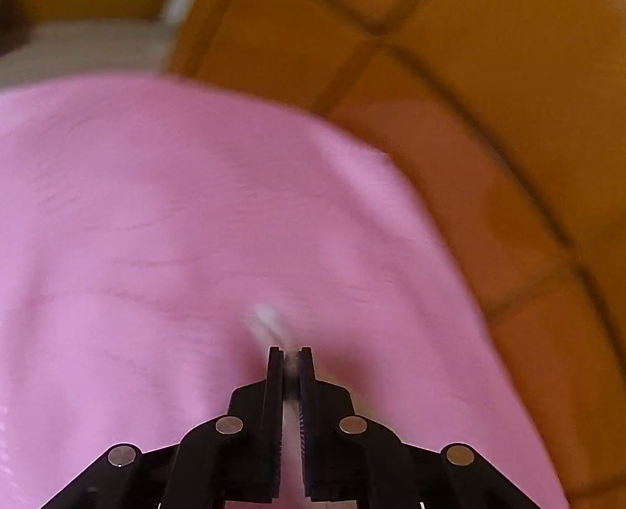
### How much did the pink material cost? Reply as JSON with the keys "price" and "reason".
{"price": null, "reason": "The photo doesn't show what the pink material cost, so I can't tell."}

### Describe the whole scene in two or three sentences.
A black two-fingered gripper reaches in from the bottom of the view, with its tips close together and a blurry whitish item at them. Beyond it is a large, smooth pink surface with a curved edge and faint wrinkles. To the right and above is an orange-brown surface divided by dark lines, like tiles or panels, and there is a pale area in the upper left.

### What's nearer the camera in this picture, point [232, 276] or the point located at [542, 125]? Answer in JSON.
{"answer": "point [232, 276]"}

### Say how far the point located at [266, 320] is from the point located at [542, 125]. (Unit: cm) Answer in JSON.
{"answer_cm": 35.1}

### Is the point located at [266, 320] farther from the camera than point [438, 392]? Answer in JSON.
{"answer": false}

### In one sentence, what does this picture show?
It shows a black gripper with a blurry whitish item at its tips in front of a large pink surface, with an orange-brown surface marked by dark lines behind.

